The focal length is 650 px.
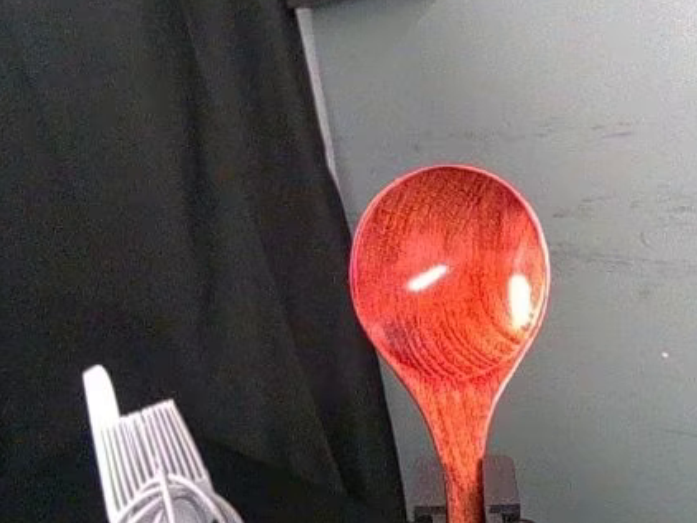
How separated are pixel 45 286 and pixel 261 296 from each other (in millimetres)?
261

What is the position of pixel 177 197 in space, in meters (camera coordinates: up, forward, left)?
(0.081, 0.830, 0.210)

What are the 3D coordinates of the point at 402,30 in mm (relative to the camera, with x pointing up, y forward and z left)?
(274, 758, -64)

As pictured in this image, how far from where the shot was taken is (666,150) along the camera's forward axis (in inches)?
23.23

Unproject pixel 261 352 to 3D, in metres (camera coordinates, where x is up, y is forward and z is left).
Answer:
(-0.125, 0.923, 0.117)

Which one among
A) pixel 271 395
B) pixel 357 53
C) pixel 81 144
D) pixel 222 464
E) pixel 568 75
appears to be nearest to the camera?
pixel 568 75

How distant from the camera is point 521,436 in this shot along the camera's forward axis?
2.696 ft

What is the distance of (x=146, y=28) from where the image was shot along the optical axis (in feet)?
2.559

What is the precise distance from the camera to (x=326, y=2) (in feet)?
2.635

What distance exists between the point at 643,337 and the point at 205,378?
0.551 metres

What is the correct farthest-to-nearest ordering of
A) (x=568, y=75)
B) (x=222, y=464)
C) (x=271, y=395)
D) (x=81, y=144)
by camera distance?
(x=271, y=395), (x=81, y=144), (x=222, y=464), (x=568, y=75)

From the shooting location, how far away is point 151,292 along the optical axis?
832 mm

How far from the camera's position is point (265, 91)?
2.765 feet

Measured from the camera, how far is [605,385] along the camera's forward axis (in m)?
0.715

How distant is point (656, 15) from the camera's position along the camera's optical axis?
559 millimetres

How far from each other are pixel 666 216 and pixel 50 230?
660 mm

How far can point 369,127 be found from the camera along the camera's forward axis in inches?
33.05

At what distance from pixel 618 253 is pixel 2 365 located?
676 mm

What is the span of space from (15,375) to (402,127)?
0.523 metres

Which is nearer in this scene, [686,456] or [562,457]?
[686,456]

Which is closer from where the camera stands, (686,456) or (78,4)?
(686,456)

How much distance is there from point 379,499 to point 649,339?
505mm

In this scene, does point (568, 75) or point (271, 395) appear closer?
point (568, 75)
